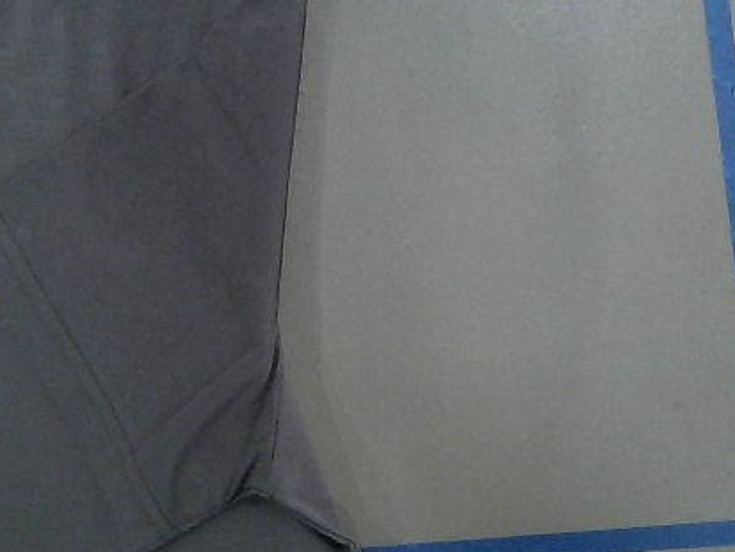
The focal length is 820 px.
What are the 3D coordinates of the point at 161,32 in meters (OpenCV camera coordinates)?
(-0.092, -0.108, 0.368)

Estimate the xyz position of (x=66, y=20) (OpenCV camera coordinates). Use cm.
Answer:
(-13.6, -11.6, 37.6)

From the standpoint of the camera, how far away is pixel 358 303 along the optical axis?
1.155 feet

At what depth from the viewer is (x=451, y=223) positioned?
1.139ft

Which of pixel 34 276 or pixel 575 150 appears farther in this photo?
pixel 34 276

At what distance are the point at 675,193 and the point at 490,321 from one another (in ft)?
0.301

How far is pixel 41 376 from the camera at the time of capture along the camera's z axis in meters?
0.370

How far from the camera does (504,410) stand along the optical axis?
0.341 m

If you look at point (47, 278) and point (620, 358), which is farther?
point (47, 278)

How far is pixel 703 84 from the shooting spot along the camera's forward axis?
33.3cm

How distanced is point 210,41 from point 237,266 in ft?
0.328

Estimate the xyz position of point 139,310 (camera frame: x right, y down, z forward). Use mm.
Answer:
(-100, 15, 364)

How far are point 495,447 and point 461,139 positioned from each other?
13.0 centimetres

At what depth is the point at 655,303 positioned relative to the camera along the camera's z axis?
0.333 metres

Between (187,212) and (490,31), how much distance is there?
15.2 cm

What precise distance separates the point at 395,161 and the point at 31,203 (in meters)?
0.167

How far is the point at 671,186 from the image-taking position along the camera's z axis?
33.4cm

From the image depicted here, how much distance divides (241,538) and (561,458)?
0.140 m

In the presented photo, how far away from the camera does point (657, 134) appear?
33.5 centimetres

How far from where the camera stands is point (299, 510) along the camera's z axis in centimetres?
35.0

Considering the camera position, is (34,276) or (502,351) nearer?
(502,351)
